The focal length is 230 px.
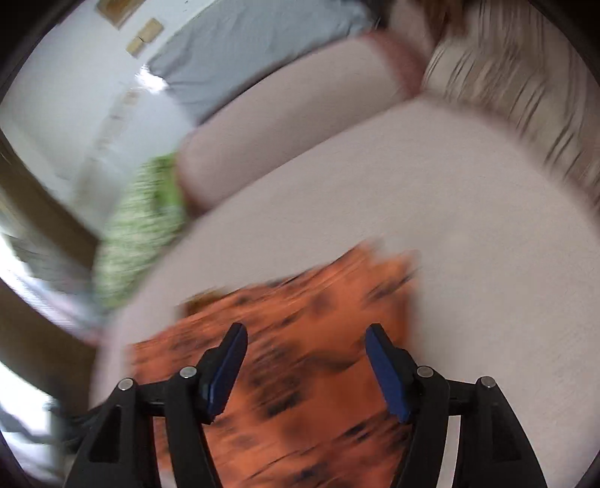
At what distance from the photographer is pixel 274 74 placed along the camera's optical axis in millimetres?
453

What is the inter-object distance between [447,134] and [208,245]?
1.730ft

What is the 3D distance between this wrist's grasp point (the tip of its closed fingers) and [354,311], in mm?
66

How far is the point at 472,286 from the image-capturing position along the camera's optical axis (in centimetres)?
15.9

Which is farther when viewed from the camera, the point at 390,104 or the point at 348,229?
the point at 390,104

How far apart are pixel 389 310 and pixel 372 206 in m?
0.158

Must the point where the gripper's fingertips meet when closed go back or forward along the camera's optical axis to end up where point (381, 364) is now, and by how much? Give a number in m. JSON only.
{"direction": "back", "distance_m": 0.040}

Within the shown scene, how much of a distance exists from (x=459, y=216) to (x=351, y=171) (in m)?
0.197

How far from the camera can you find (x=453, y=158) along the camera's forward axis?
9.38 inches

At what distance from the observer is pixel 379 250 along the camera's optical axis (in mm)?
239

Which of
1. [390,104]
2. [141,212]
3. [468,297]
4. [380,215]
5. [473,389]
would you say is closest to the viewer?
[473,389]

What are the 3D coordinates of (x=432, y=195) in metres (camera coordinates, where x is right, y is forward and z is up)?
(0.152, 0.231, 0.081)

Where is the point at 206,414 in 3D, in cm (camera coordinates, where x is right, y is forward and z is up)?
(-3.3, 6.0, -5.1)

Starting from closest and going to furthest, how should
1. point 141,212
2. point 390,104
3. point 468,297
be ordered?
point 468,297
point 390,104
point 141,212

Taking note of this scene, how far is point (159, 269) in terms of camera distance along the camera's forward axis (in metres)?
0.628

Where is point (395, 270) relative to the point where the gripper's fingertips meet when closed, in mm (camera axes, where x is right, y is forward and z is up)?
(76, 53, 31)

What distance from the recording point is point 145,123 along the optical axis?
2.148 ft

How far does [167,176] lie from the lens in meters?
0.678

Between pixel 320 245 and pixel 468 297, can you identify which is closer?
pixel 468 297

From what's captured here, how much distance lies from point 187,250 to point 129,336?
34.4 centimetres

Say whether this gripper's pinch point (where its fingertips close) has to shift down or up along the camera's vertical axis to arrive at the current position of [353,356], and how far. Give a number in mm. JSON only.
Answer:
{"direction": "down", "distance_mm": 32}

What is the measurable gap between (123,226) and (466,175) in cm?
88.6

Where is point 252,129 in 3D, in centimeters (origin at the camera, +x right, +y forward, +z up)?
(-13.0, 50.4, 34.2)

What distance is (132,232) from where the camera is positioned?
0.577 m

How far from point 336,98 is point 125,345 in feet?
2.952

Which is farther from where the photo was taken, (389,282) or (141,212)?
(141,212)

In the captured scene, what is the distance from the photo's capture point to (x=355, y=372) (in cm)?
15.2
